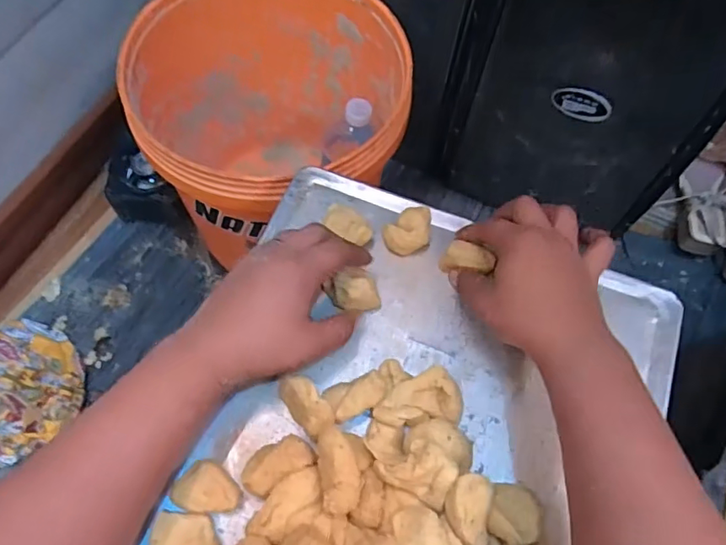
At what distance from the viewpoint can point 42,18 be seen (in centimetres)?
66.7

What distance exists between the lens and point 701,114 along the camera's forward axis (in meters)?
0.597

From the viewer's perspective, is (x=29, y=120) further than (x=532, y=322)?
Yes

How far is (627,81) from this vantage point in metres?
0.625

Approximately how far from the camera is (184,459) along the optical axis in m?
0.370

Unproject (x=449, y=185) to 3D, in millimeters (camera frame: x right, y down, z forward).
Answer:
(137, -139, 872)

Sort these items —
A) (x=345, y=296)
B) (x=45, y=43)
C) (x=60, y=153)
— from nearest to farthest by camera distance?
(x=345, y=296) < (x=45, y=43) < (x=60, y=153)

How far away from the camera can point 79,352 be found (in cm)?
75.3

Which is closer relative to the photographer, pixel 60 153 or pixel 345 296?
pixel 345 296

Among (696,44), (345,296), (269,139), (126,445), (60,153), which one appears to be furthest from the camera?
(269,139)

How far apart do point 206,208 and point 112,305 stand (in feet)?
0.942

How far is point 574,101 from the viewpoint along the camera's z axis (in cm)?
66.9

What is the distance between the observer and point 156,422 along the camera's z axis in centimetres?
31.0

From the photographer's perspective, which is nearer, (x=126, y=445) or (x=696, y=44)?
(x=126, y=445)

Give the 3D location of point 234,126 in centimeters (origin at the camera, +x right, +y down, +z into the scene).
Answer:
(-19.1, -21.6, 80.3)

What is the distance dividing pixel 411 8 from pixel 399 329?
434 millimetres

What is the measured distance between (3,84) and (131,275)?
11.48 inches

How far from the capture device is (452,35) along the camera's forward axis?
25.57 inches

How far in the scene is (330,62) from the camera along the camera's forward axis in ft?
2.421

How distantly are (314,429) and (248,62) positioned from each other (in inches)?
20.94

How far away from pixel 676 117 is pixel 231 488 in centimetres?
60.0

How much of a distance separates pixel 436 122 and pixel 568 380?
0.546m

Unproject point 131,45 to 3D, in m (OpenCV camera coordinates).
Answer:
(-0.243, -0.238, 0.564)
